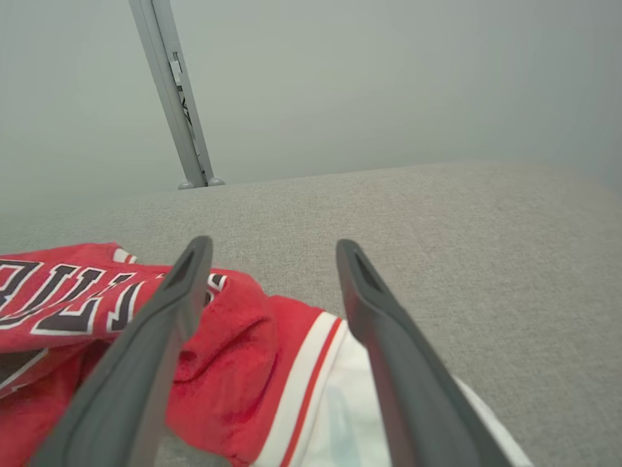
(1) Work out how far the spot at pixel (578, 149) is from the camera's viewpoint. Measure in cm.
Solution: roughly 69cm
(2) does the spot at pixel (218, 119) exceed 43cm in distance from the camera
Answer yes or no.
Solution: yes
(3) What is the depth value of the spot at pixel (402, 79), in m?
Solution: roughly 0.59m
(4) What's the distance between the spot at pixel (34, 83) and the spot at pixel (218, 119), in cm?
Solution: roughly 36cm
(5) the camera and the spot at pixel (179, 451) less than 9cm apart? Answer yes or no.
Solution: no
